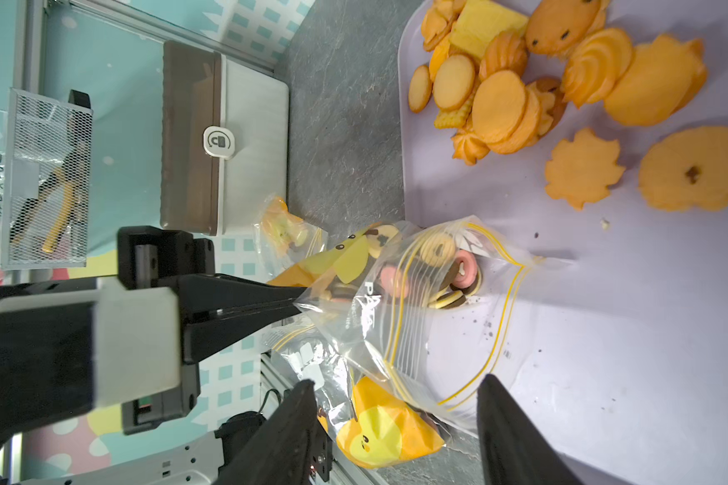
Measured along the approach axis, the fingertips are short of the ziploc bag at (448, 282) by 12 centimetres.
With respect to the fingers, the lilac tray at (659, 381) is located on the right.
Compared with the fingertips, the ziploc bag at (448, 282) sits off to the side by 4 centimetres to the right.
The forward distance from the fingertips along the gripper's pointing direction to the lilac tray at (659, 381) is 4 centimetres.
